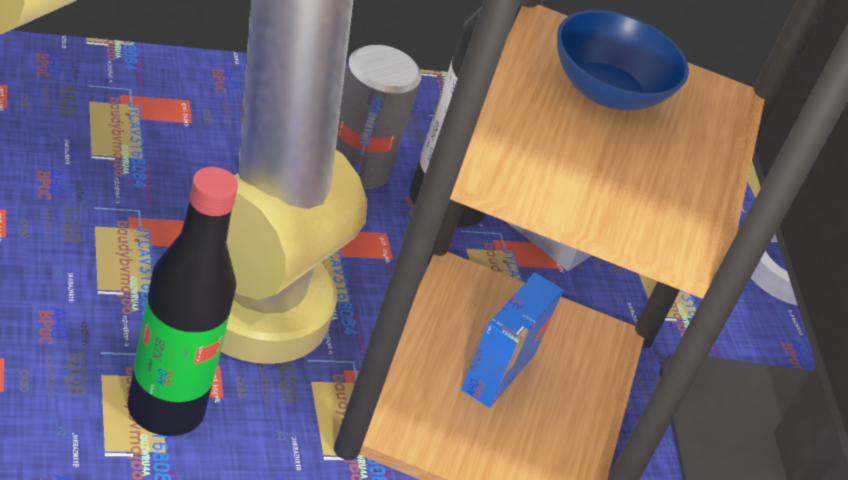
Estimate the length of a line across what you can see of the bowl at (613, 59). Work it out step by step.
Actual size ≈ 9.7 cm
Endpoints: (557, 41), (684, 83)
Size in pixels = √((684 - 557)² + (83 - 41)²) = 134 px
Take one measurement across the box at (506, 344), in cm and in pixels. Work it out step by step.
Actual size ≈ 11.1 cm
Endpoints: (474, 397), (547, 281)
Size in pixels = √((547 - 474)² + (397 - 281)²) = 137 px
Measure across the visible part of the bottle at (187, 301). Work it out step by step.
Actual size ≈ 5.9 cm
Endpoints: (148, 293), (230, 310)
Size in pixels = √((230 - 148)² + (310 - 293)²) = 84 px
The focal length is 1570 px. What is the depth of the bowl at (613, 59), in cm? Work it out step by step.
Depth = focal length × actual size / size in pixels = 1570 × 9.7 / 134 = 113.6 cm
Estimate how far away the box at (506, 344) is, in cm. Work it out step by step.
Depth = focal length × actual size / size in pixels = 1570 × 11.1 / 137 = 127.2 cm
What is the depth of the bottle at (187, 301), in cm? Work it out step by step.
Depth = focal length × actual size / size in pixels = 1570 × 5.9 / 84 = 110.3 cm
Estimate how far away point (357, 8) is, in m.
2.99
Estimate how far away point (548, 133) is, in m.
1.10
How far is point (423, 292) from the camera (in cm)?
134.6
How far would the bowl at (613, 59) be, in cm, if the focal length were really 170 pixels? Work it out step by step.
Depth = focal length × actual size / size in pixels = 170 × 9.7 / 134 = 12.3 cm
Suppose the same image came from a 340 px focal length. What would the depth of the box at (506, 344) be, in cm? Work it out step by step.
Depth = focal length × actual size / size in pixels = 340 × 11.1 / 137 = 27.5 cm
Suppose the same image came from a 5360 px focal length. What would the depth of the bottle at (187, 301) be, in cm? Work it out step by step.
Depth = focal length × actual size / size in pixels = 5360 × 5.9 / 84 = 376.5 cm
